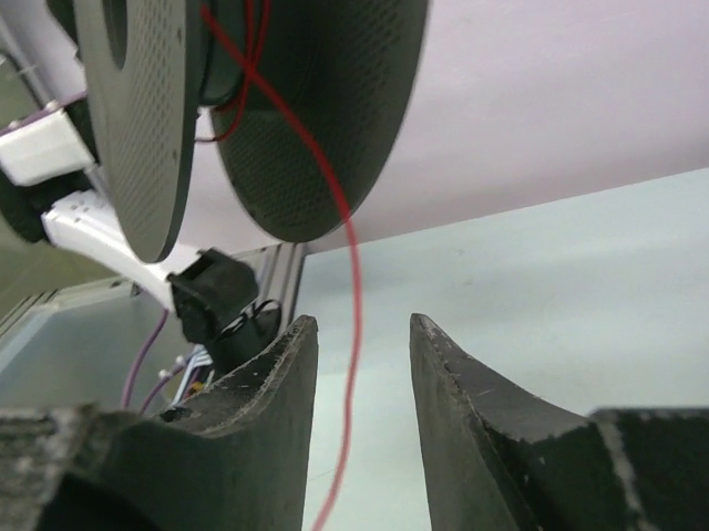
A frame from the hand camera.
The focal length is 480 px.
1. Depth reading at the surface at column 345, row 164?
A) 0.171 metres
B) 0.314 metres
A) 0.171 metres
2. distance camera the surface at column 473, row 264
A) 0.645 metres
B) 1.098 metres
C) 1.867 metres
A) 0.645 metres
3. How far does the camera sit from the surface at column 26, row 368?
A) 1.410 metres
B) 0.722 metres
B) 0.722 metres
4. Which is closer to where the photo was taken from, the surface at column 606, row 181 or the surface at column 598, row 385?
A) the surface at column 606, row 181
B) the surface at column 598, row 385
B) the surface at column 598, row 385
